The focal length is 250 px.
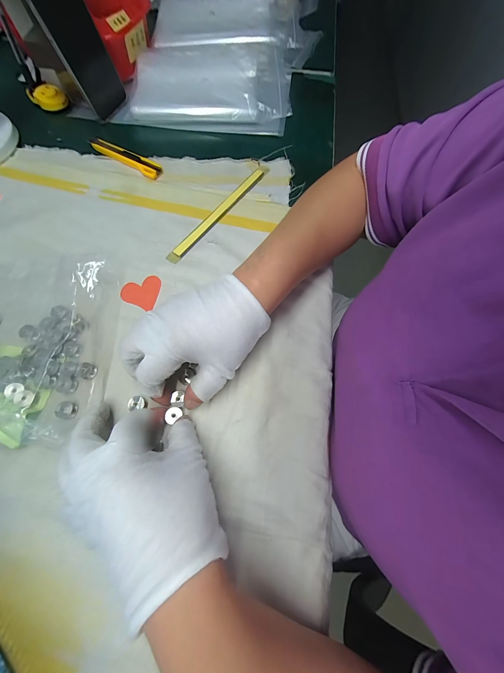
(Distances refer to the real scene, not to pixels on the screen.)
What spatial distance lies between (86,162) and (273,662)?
52.1 centimetres

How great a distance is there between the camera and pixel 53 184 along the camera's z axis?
0.329 m

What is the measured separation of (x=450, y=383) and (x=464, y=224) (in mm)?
111

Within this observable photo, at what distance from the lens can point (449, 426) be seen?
0.481 feet

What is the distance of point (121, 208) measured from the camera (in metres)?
0.317

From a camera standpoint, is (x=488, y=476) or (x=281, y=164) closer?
(x=488, y=476)

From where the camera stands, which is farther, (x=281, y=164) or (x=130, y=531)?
(x=281, y=164)

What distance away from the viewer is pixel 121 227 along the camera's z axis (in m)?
0.306

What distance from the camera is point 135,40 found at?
41.0 centimetres

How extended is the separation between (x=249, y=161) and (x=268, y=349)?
0.283 m

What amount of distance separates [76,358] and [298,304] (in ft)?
0.768

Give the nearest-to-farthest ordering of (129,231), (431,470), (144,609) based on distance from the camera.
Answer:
(144,609) → (431,470) → (129,231)

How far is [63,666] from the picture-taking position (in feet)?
0.540

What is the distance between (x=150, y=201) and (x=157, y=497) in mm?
330

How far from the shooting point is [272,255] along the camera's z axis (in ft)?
0.710

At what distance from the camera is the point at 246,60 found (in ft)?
1.294

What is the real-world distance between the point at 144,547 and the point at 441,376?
204 millimetres

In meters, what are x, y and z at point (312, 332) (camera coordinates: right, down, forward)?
(0.063, -0.004, 0.258)

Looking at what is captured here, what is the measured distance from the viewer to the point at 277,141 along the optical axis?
380 mm

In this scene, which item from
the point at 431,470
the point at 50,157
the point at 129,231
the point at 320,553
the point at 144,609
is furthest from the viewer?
the point at 50,157

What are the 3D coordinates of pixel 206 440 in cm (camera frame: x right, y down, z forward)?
(-4.0, 9.2, 21.8)

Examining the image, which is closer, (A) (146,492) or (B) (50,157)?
(A) (146,492)

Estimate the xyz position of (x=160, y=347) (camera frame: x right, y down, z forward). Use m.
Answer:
(-0.070, 0.008, 0.188)
